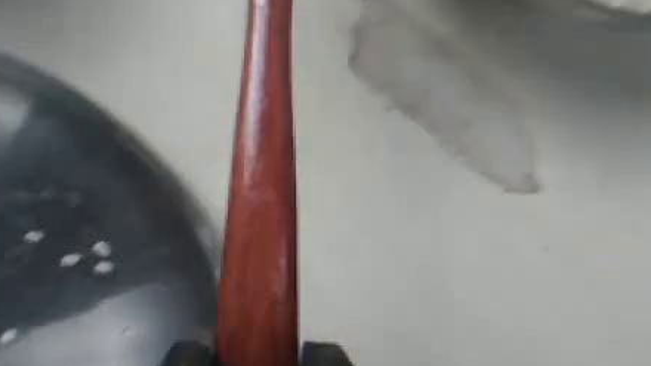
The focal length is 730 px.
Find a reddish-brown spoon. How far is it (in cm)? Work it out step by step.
Location: (256, 343)
Edges: (230, 199), (295, 201)
Size in the image = sqrt((295 - 230)**2 + (201 - 199)**2) = 65 px
True size ~ 1.0 cm
Distance = focal length * true size / size in the image = 730 * 1.0 / 65 = 11.2 cm
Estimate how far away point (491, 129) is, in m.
0.253
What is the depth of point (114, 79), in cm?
21.8
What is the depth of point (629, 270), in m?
0.273
